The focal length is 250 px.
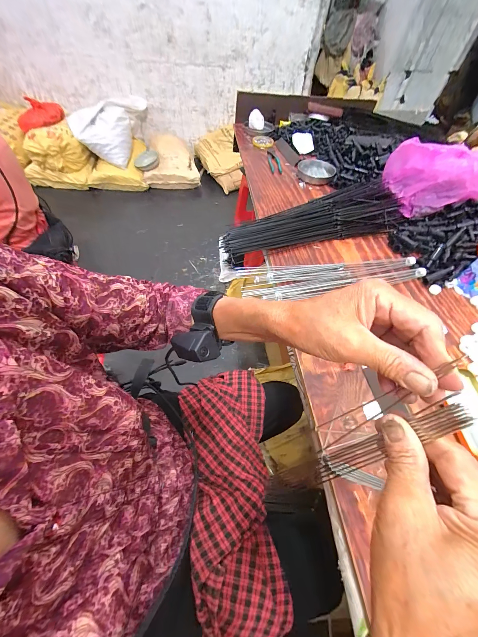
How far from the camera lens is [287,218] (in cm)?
67.9

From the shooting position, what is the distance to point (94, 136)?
1.773 metres

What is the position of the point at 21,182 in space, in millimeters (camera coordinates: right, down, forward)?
(-587, -366, 667)

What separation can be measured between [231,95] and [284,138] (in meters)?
1.431

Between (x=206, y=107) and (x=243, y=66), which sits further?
(x=206, y=107)

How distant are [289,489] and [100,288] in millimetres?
979

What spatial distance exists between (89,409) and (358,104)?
1.498 m

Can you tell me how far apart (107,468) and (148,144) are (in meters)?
2.514

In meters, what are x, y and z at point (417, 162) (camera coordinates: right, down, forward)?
(0.483, -0.423, 0.672)

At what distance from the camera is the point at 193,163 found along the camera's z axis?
6.583ft

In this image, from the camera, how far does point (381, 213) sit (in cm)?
71.3

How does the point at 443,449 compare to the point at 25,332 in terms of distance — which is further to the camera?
the point at 25,332

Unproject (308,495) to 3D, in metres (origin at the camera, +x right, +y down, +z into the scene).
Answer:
(0.258, 0.659, 0.921)

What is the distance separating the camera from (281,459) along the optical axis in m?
0.936

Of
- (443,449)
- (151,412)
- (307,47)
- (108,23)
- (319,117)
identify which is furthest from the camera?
(307,47)

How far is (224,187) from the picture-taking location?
211.9 cm

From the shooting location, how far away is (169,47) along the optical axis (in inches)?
68.66

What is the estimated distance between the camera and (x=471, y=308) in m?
0.570

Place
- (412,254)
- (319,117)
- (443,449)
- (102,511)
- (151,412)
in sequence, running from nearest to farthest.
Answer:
(443,449), (102,511), (151,412), (412,254), (319,117)

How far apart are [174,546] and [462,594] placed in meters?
0.382

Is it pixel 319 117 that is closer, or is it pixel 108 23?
pixel 319 117

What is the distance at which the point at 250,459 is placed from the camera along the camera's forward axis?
53.3 centimetres

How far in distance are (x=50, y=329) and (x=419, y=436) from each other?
0.969ft
